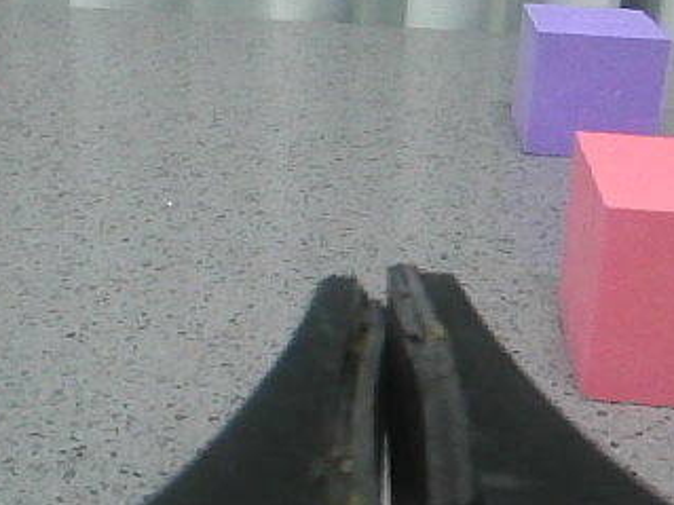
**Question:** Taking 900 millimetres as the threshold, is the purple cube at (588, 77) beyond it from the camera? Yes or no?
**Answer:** No.

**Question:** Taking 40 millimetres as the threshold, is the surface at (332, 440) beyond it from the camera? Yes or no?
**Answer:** Yes.

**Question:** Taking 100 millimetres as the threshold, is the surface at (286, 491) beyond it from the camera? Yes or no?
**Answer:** No.

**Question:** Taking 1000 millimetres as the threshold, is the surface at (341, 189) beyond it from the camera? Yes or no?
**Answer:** No.

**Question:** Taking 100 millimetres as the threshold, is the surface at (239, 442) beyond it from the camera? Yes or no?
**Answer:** No.

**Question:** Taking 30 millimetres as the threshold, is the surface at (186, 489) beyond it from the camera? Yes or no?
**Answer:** Yes.

